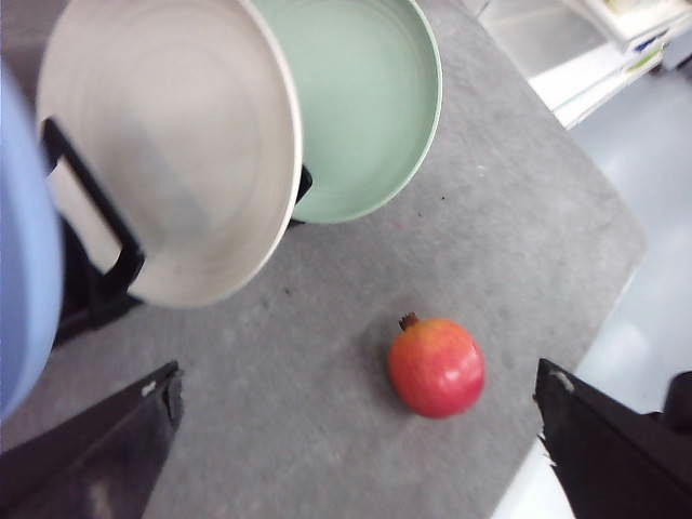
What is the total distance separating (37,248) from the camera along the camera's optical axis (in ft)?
0.59

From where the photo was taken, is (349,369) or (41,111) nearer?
(41,111)

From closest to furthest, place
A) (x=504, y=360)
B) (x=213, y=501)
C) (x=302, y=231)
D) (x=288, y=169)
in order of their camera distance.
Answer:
1. (x=288, y=169)
2. (x=213, y=501)
3. (x=302, y=231)
4. (x=504, y=360)

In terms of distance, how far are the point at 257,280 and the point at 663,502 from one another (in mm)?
365

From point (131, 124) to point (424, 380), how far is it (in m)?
0.28

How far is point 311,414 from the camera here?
0.38m

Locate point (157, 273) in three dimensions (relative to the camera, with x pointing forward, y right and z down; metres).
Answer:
(0.340, -0.140, 0.010)

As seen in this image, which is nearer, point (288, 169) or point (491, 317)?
point (288, 169)

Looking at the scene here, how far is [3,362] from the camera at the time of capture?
0.21 meters

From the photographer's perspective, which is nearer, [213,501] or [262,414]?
[213,501]

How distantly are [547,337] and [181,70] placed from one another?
468 mm

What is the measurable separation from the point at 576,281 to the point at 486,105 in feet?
0.95

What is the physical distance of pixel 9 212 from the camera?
17.7 centimetres

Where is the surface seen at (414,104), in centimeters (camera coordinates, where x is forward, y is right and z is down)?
(38.5, 4.3, -12.1)

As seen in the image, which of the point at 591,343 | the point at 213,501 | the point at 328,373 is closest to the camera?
the point at 213,501

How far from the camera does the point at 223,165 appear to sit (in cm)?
31.7

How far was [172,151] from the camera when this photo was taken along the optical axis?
0.33 meters

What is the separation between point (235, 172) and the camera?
12.39 inches

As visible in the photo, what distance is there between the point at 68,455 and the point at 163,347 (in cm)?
29.0

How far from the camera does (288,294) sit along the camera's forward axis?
16.69 inches

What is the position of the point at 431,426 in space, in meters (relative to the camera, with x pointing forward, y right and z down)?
(0.437, 0.064, 0.149)

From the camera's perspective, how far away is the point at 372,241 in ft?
1.64

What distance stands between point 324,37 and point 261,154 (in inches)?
6.29
